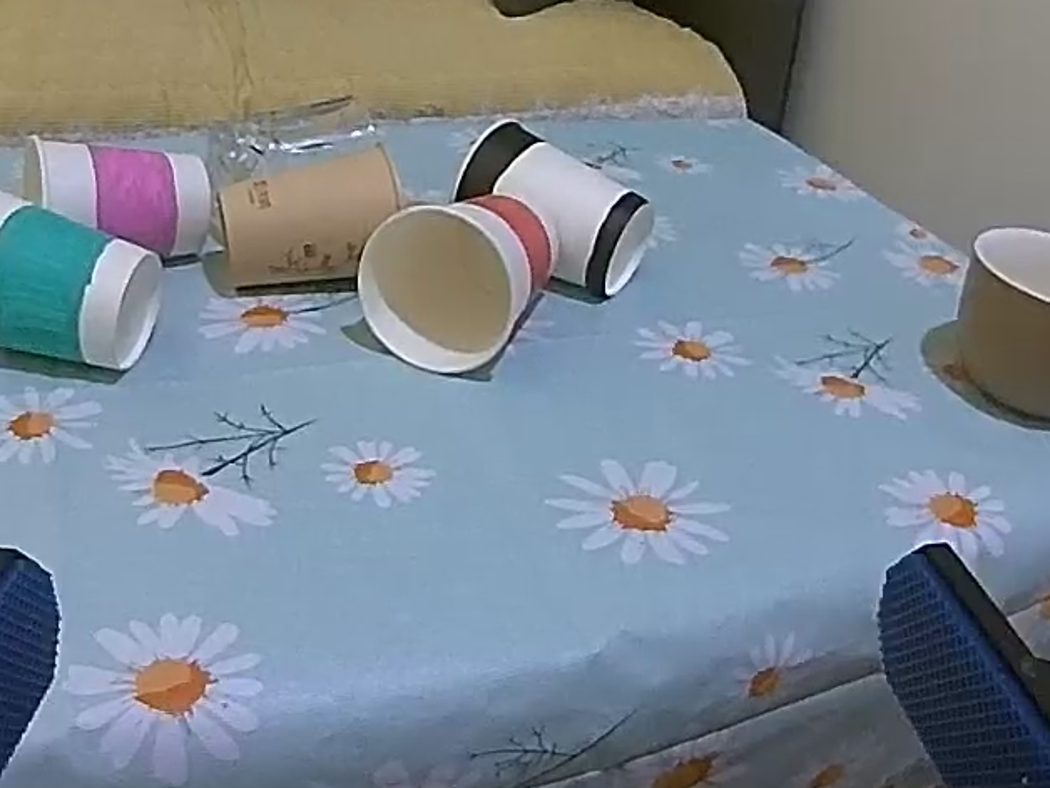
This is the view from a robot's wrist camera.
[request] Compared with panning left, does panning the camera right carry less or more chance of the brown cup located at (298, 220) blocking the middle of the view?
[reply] less
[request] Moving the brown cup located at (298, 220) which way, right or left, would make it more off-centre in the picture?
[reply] left
